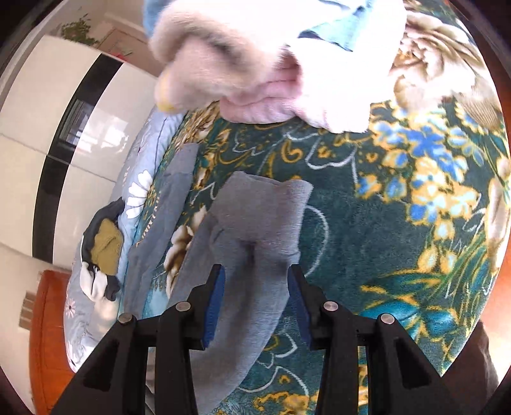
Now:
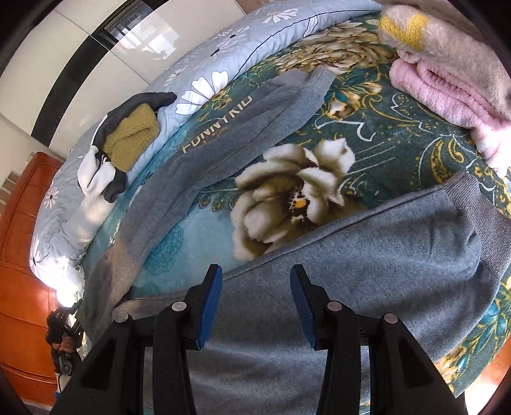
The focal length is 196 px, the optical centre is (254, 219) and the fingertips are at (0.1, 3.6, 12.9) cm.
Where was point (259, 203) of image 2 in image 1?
[174, 278]
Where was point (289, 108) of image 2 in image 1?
[169, 199]
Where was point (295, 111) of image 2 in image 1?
[174, 198]
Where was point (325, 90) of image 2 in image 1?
[192, 164]
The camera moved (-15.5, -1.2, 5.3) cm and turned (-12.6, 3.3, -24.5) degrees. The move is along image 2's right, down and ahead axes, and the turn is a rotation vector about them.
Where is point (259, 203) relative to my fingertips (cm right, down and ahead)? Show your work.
In image 1: (174, 278)
Lens distortion: too large to triangulate
Depth by eye: about 21.3 cm
Right of the camera = (x - centre x) * depth / focal length = (259 - 254) * 21.3 / 196 = 0.5 cm
Down from the camera = (y - centre y) * depth / focal length = (203 - 219) * 21.3 / 196 = -1.7 cm
From the fingertips = (right, down, depth) - fingertips = (0.5, -1.7, 21.3) - (0.1, 3.6, 12.9) = (0.4, -5.3, 8.4) cm
Between the fingers? no
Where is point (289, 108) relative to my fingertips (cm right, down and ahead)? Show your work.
In image 1: (169, 199)
Lens distortion: too large to triangulate
Depth by eye: about 21.2 cm
Right of the camera: about 4.3 cm
Down from the camera: about -13.7 cm
From the fingertips = (right, down, depth) - fingertips = (4.3, -13.7, 21.2) - (0.1, 3.6, 12.9) = (4.2, -17.3, 8.3) cm
Between the fingers? no
